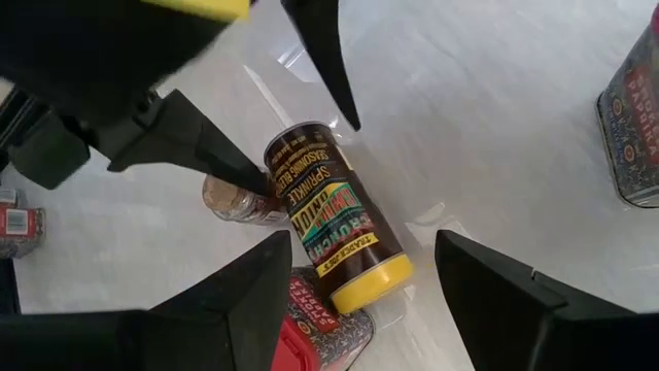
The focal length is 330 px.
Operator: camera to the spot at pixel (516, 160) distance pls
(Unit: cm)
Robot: 19.1
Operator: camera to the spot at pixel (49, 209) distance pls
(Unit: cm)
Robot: 41.6
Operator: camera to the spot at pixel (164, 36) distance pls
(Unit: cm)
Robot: 8.1
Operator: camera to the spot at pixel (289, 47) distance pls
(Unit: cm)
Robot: 28.5
